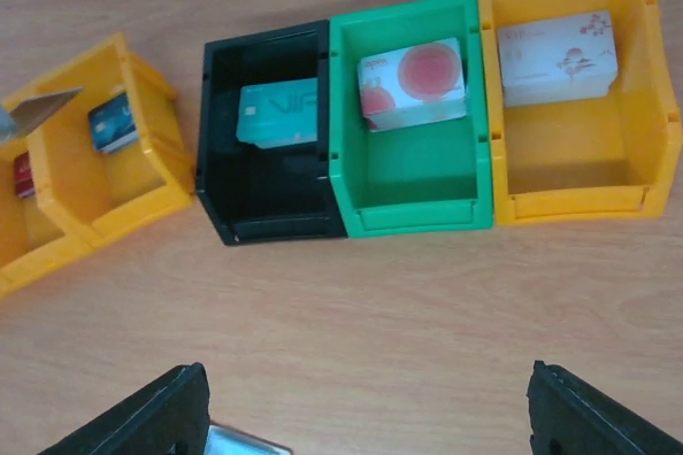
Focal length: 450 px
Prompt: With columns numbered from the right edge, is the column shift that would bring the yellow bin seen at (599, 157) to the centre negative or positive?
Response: positive

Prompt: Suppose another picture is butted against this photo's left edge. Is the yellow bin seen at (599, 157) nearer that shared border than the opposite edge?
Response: no

